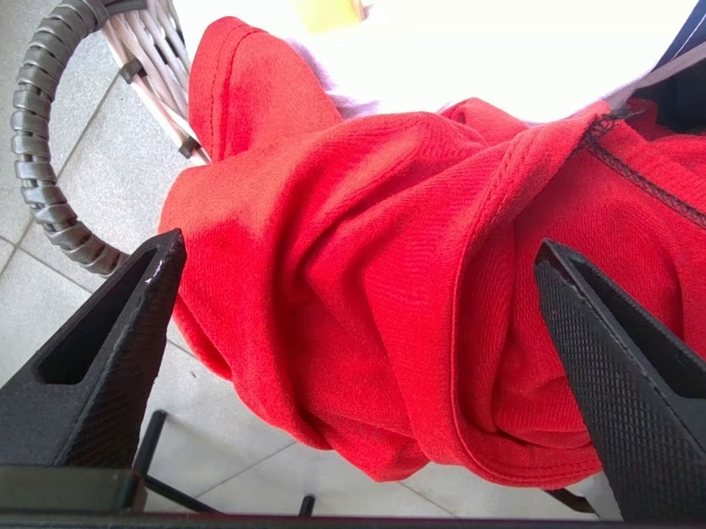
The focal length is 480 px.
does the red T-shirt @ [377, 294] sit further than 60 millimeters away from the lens Yes.
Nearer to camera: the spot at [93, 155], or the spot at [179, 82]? The spot at [179, 82], it seems.
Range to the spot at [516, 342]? Roughly 134 millimeters from the viewpoint.
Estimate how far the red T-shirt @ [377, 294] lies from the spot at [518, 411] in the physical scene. The distance is about 53 millimeters.
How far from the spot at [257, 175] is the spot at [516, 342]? Just about 83 millimeters.
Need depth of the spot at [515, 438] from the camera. Roughly 142 millimeters from the viewpoint.
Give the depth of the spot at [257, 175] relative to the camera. It's roughly 126 millimeters from the lens.
